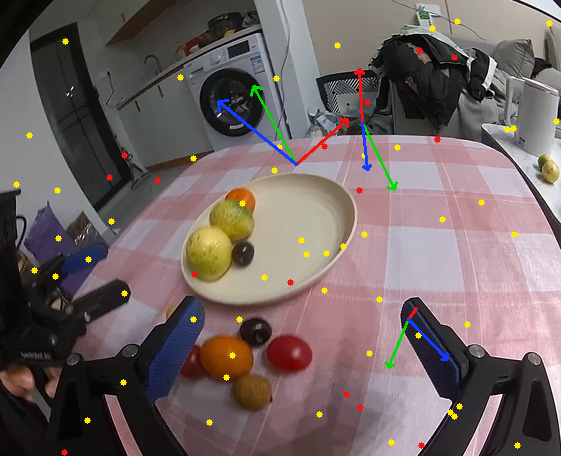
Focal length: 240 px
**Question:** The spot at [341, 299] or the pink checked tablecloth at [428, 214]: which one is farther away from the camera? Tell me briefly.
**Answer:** the pink checked tablecloth at [428, 214]

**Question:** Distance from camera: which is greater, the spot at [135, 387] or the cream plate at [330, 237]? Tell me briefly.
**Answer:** That would be the cream plate at [330, 237].

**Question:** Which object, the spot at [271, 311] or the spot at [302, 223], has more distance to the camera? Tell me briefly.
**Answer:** I'd go with the spot at [302, 223].

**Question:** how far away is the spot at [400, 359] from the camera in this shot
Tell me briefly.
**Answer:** The spot at [400, 359] sits about 13.6 cm away.

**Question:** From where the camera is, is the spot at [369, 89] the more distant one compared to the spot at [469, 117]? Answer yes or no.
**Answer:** yes

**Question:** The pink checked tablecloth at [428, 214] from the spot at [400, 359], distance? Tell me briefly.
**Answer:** It comes to 16.8 cm.

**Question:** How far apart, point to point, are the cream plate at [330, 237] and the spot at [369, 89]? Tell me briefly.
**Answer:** About 241.9 cm, straight-line.

